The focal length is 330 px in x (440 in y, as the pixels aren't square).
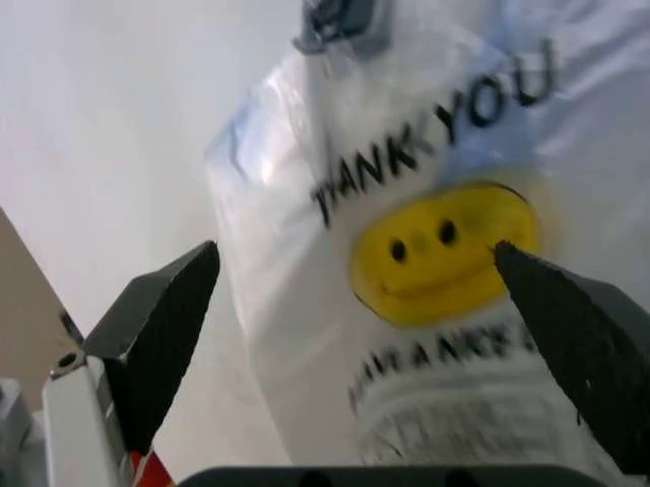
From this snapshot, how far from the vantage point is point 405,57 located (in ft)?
0.730

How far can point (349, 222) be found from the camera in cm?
27.9

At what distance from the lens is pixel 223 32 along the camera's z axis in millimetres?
319

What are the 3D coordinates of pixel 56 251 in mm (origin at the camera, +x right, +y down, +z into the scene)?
(-504, 8, 615)

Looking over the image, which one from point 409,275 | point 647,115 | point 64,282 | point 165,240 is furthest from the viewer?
point 64,282

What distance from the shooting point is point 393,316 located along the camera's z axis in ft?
0.964

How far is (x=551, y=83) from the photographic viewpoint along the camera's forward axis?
7.60 inches

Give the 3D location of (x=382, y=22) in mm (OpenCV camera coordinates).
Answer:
(40, -112, 219)

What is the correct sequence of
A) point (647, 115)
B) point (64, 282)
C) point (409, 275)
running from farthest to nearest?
point (64, 282) > point (409, 275) > point (647, 115)

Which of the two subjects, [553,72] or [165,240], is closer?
[553,72]

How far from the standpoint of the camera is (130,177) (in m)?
0.454

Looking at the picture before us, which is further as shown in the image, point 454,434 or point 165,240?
point 165,240

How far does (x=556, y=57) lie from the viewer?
0.621 ft

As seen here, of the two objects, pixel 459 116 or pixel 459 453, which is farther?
pixel 459 453

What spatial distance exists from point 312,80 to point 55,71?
412 mm

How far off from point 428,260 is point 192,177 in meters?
0.291

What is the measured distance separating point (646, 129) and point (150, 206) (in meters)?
0.502

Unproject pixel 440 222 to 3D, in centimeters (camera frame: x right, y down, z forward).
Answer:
(8.9, -1.3, 24.7)

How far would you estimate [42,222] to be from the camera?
23.60 inches

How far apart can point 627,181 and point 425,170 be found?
114mm

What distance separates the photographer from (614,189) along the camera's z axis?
7.53 inches

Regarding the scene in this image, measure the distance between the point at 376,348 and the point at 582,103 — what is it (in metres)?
0.213

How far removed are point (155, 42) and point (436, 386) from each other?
1.290ft
